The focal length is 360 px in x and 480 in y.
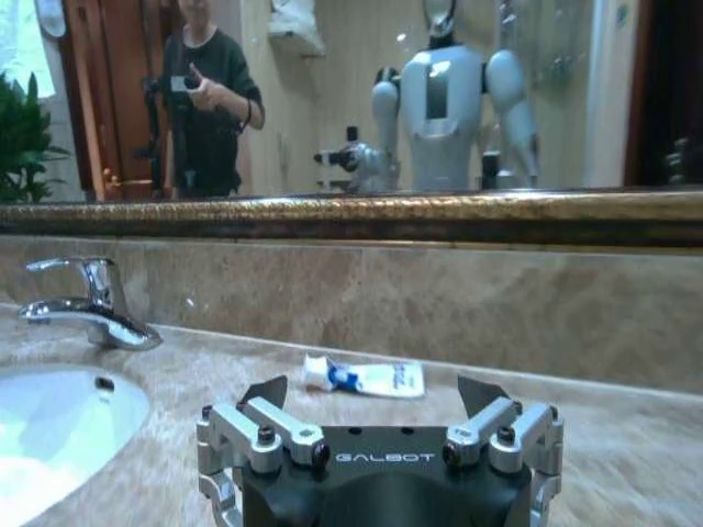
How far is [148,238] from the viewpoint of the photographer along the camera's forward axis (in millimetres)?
682

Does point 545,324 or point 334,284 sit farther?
point 334,284

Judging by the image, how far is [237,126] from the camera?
1528 millimetres

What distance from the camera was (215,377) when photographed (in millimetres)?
507

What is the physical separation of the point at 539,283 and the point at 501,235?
6.3 centimetres

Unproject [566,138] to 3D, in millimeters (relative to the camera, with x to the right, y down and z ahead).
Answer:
(1373, -642, 2265)

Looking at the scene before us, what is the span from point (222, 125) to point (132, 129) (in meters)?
0.987

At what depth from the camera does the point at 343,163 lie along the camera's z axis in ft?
3.694

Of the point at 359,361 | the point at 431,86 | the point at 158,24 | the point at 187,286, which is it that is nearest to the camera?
the point at 359,361

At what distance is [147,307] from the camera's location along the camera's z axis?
2.238 feet

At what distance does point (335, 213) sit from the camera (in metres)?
0.512

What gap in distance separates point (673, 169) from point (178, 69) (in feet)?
6.158

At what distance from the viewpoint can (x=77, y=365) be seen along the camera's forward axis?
0.600 metres

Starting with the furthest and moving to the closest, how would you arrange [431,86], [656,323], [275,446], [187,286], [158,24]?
[158,24], [431,86], [187,286], [656,323], [275,446]

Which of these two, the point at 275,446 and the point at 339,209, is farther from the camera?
the point at 339,209

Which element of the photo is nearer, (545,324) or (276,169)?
(545,324)

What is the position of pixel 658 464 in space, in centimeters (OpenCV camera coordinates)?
(27.0, 12.8, 31.1)

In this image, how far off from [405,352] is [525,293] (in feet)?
0.551

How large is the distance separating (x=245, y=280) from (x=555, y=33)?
2472 mm

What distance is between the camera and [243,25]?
2.010m

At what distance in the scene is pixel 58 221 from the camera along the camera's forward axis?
774mm

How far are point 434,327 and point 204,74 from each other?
1470mm

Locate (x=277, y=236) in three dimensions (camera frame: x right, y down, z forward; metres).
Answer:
(-0.120, -0.042, 0.566)
